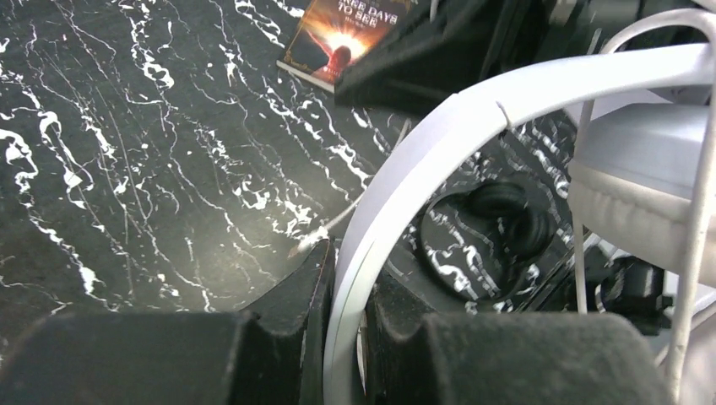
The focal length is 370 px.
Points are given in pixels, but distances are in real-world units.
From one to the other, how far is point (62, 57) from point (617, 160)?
1.804ft

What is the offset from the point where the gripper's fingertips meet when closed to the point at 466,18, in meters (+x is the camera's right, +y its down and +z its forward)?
(0.051, -0.097, 0.004)

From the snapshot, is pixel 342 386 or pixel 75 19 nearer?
pixel 342 386

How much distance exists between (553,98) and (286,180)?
0.406m

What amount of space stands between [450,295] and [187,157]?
372mm

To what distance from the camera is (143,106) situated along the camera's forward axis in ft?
1.423

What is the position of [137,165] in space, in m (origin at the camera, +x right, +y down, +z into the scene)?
(-0.244, -0.046, 0.413)

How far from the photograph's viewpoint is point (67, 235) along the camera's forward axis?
37.4 centimetres

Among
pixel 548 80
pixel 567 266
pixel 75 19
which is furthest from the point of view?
pixel 567 266

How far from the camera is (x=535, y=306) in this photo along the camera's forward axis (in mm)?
503

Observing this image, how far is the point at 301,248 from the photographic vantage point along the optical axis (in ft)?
1.441

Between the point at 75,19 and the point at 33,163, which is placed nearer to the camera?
the point at 33,163

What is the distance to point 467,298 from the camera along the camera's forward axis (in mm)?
476

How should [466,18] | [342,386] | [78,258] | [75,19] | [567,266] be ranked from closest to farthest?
[342,386] → [466,18] → [78,258] → [75,19] → [567,266]

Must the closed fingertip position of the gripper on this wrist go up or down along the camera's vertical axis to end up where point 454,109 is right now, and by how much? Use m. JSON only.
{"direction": "up", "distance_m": 0.038}

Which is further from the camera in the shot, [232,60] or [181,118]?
[232,60]

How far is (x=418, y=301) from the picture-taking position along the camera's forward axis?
0.089 meters

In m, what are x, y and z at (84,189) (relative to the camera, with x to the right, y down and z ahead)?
(-0.289, -0.018, 0.391)

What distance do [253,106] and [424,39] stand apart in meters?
0.344

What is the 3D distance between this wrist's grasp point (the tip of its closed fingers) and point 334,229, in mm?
309

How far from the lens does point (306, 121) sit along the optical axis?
1.603ft

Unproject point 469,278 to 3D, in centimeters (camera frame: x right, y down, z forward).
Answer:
(15.9, 9.7, 49.3)

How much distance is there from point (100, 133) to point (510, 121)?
1.539 feet

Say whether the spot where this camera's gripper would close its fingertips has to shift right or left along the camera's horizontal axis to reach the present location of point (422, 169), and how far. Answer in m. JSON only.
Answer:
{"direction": "right", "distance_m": 0.017}

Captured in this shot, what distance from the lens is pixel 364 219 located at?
0.282 feet

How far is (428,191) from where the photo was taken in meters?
0.076

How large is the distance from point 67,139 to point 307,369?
18.27 inches
